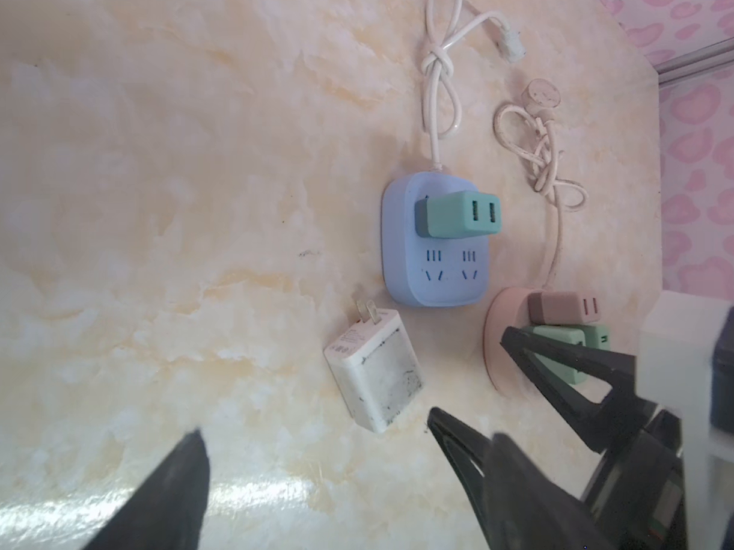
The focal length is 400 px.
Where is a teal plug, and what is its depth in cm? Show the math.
Location: (452, 216)
Edge pixels: (415, 219), (500, 210)
Apparent size = √((500 - 415)² + (219 - 210)²) = 85 px
Physical size ≈ 5.8 cm
Depth = focal length × physical size / apparent size = 400 × 5.8 / 85 = 27.3 cm
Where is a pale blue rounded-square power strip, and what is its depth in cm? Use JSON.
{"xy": [436, 273], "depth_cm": 30.7}
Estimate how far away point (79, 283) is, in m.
0.20
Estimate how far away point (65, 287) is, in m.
0.20
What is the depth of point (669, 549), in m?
0.14
